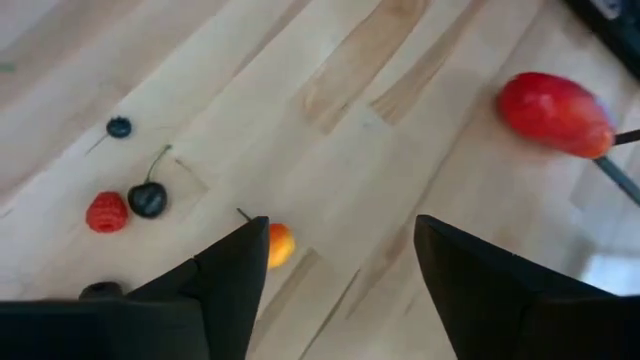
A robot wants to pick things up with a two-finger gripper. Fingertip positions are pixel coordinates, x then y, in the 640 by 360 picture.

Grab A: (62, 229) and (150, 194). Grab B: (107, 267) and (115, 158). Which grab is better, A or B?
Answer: B

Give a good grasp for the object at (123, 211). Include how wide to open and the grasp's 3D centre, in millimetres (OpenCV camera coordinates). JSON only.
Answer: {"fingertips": [[108, 162], [113, 262]], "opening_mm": 67, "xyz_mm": [-138, 22, 215]}

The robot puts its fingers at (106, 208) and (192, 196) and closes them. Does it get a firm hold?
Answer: No

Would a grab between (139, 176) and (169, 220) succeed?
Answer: Yes

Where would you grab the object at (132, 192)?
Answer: [[138, 159], [162, 245]]

